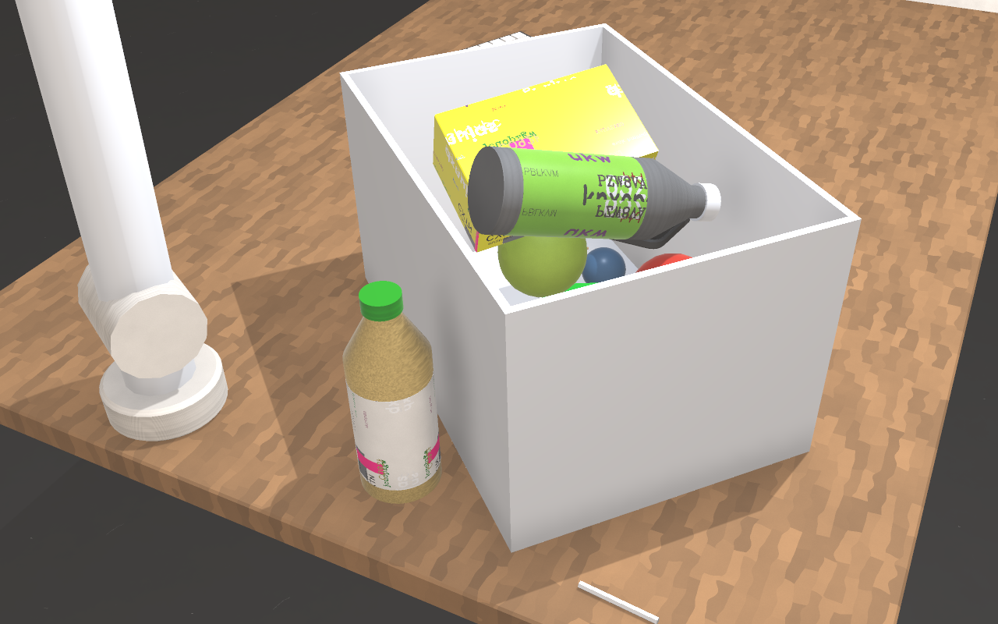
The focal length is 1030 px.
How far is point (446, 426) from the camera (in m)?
0.851
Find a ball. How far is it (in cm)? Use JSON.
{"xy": [603, 265], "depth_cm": 97.1}
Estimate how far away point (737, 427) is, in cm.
77.1
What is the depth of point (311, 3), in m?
4.101
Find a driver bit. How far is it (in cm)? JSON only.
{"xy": [618, 602], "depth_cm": 70.9}
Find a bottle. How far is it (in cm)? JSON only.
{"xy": [581, 195], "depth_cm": 73.0}
